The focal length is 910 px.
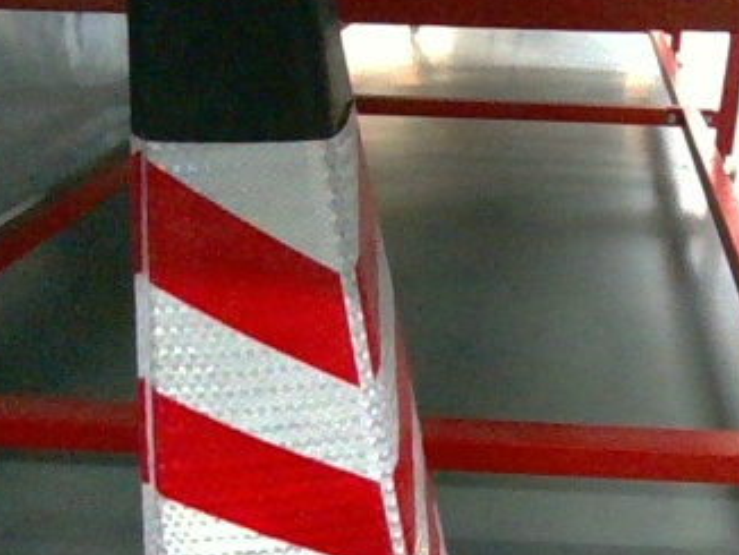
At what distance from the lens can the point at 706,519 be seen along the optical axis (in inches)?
36.68

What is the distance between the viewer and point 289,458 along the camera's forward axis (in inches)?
21.06

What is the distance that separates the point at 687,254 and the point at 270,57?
1307 millimetres

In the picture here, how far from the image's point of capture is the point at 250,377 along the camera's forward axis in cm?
52.1

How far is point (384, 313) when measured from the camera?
55.3 centimetres

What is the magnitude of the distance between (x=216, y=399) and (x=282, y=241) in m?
0.101

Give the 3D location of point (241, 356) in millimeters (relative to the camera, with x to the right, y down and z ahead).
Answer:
(-69, 45, 518)

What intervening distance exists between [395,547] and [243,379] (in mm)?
141

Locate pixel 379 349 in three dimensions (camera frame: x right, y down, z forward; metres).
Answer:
(0.007, 0.043, 0.540)

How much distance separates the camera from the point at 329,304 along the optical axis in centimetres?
50.6

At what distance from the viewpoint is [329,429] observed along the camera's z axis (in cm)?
52.8

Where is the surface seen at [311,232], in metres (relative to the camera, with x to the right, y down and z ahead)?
(-0.029, -0.023, 0.495)

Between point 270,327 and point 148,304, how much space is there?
65mm

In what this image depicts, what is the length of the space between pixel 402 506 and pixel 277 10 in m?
0.291

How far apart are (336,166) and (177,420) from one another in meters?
0.171

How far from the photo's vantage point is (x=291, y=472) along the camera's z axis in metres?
0.537

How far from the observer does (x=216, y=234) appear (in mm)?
499

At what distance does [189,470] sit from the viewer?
1.776 feet
